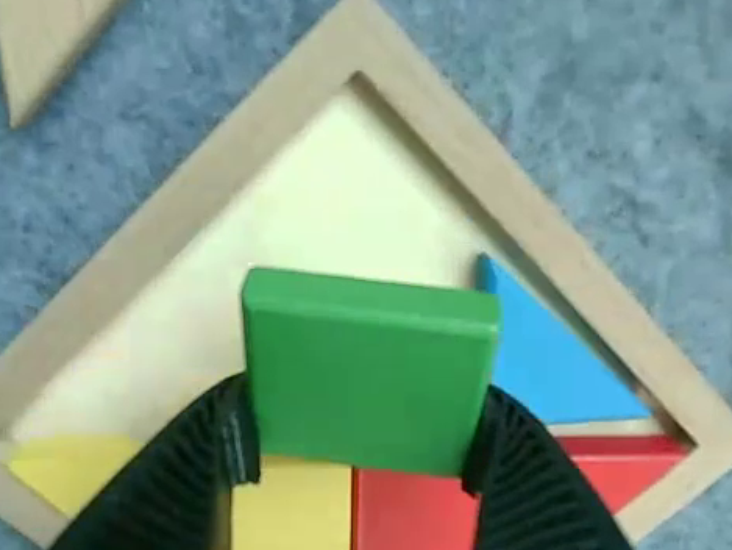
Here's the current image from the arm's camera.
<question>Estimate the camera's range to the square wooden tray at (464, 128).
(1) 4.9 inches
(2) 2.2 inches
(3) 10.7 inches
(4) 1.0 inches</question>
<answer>1</answer>
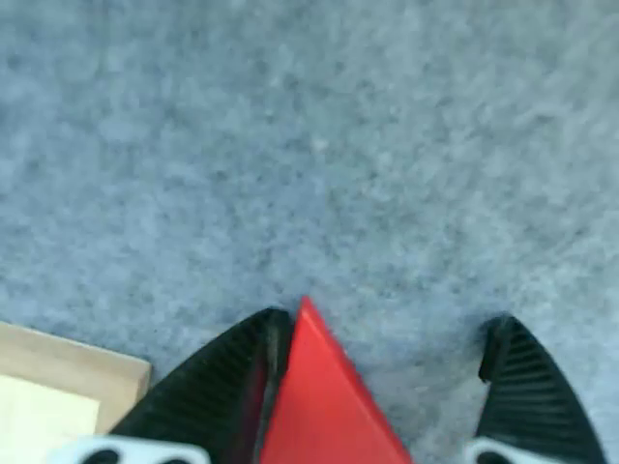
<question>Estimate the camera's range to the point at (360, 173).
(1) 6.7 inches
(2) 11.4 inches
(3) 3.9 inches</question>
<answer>3</answer>
